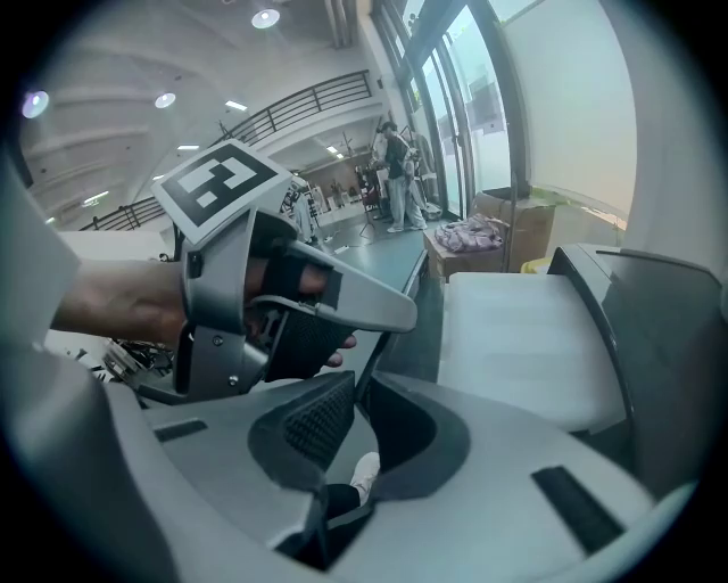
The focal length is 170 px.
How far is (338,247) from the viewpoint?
2881 mm

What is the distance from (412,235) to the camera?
231.8 centimetres

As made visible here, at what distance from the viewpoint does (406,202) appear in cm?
242.7

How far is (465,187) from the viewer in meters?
1.641

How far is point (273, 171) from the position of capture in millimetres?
95

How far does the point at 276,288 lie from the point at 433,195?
10.539 feet

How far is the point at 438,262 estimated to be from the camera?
0.935 meters

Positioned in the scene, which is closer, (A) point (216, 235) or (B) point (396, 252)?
(A) point (216, 235)

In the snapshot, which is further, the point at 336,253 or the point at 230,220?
the point at 336,253

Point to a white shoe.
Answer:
(364, 473)

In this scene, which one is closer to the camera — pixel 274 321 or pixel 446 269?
pixel 274 321

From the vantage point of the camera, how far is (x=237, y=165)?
0.085 meters

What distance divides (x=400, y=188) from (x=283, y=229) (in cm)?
268.3

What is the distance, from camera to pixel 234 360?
0.294 feet

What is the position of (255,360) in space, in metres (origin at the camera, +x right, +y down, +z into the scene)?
(-0.072, 0.048, 0.097)

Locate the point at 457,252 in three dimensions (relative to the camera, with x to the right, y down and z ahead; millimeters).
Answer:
(490, -186, 820)

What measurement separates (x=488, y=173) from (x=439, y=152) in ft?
3.597

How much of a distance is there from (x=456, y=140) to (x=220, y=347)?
2.407m
